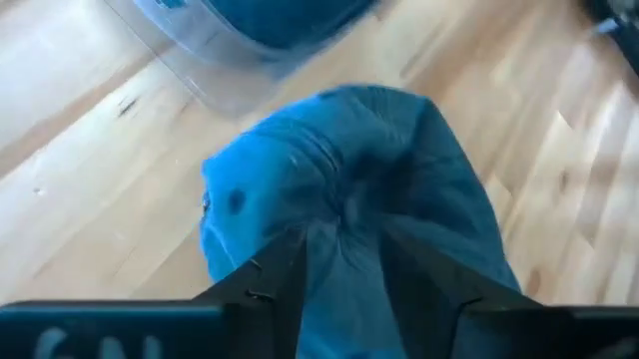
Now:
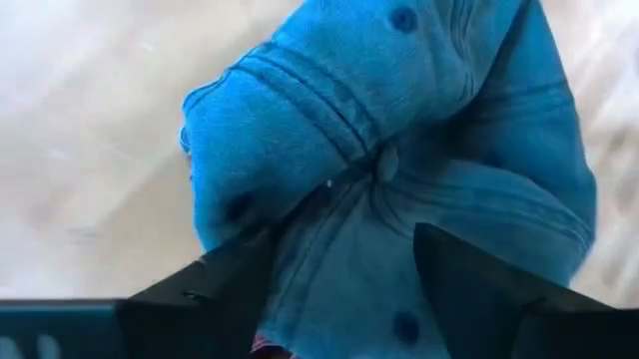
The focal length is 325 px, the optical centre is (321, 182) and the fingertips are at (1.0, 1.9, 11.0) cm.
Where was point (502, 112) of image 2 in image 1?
[426, 174]
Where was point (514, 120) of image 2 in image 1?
[433, 180]
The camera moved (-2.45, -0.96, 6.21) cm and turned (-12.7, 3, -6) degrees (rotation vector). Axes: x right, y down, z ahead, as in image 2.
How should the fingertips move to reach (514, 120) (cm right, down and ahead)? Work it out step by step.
Match in image 1: (433, 180)
Lens distortion: small
Without the rotation = (433, 180) rotated by (12.7, -3, 6) degrees = (420, 119)
Parallax in x = 420 - 514 = -94 px
Pixels from centre = 420 - 321 = 99 px
Depth = (focal length * move right - pixels from centre * move ahead) / parallax = (325 * (-2.45) - 99 * 6.21) / (-94) = (-796.25 - 614.79) / (-94) = -1411.04 / (-94) = 15.0 cm
Right of the camera = (x - centre x) * depth / focal length = (514 - 321) * 15.0 / 325 = 8.9 cm
Down from the camera = (y - centre y) * depth / focal length = (120 - 182) * 15.0 / 325 = -2.9 cm
From the fingertips = (right, down, depth) - fingertips = (8.9, -2.9, 15.0) - (1.0, 1.9, 11.0) = (7.9, -4.8, 4.0) cm
Between the fingers? no
